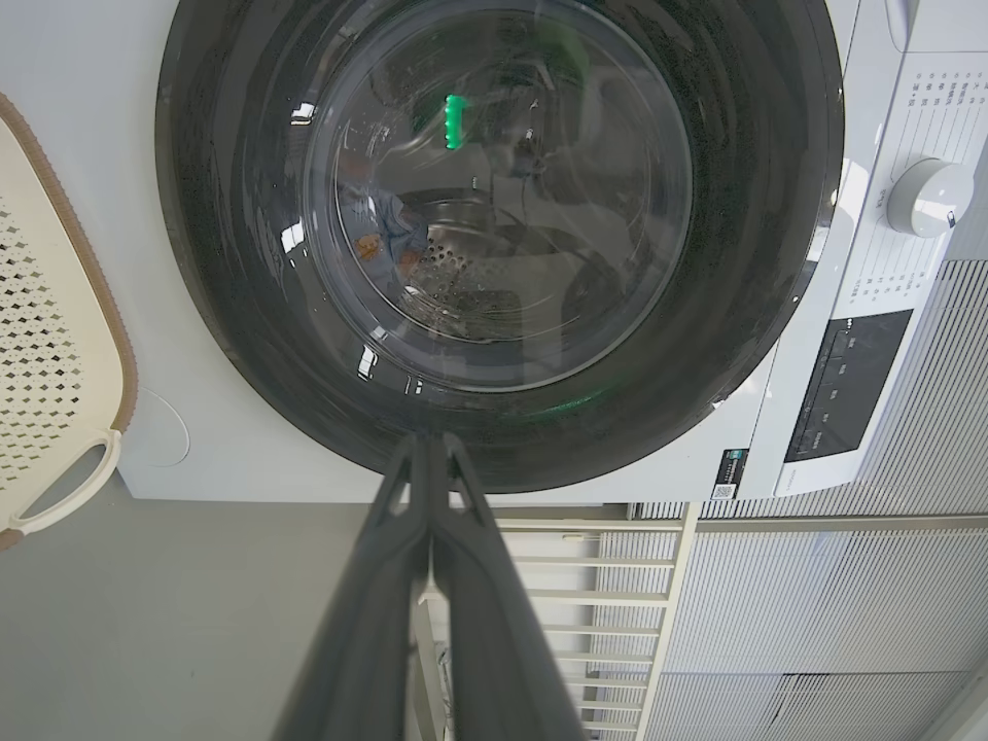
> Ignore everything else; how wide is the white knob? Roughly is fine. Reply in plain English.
Around 5 cm across.
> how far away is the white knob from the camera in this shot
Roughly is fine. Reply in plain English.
The depth is 32 cm.
